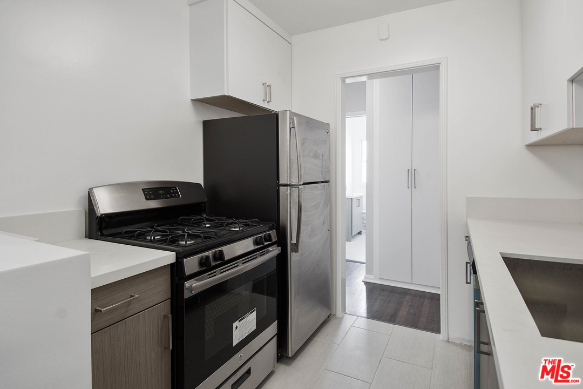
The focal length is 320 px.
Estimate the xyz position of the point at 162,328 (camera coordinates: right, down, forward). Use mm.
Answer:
(-500, 518, 1226)

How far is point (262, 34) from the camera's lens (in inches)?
93.6

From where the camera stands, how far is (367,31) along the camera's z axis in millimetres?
2539

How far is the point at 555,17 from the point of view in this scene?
1.35m

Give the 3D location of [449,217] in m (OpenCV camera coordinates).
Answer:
(1.16, 0.17, 2.31)

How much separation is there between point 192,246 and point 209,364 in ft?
1.75

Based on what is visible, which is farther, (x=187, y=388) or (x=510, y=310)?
(x=187, y=388)

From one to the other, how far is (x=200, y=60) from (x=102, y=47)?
1.98 ft

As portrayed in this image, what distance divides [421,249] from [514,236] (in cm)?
175

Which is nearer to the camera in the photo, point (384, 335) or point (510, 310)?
point (510, 310)

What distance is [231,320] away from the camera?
1.51m

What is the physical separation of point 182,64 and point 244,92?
429 mm

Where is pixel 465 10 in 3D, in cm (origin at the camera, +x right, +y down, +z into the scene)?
(122, -129, 222)

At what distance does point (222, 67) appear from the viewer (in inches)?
78.4

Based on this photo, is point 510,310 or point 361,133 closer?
point 510,310

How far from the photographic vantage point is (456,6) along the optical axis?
7.36 ft

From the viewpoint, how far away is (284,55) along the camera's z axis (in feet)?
8.87

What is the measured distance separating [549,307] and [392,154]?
7.58ft

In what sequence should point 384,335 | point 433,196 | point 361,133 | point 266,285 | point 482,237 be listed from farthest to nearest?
point 361,133, point 433,196, point 384,335, point 266,285, point 482,237

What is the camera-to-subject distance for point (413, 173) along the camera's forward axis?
3.26m

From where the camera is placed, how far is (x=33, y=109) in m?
1.34

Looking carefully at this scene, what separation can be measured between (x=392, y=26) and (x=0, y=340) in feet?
9.06

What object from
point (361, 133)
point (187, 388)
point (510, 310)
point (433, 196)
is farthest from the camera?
point (361, 133)
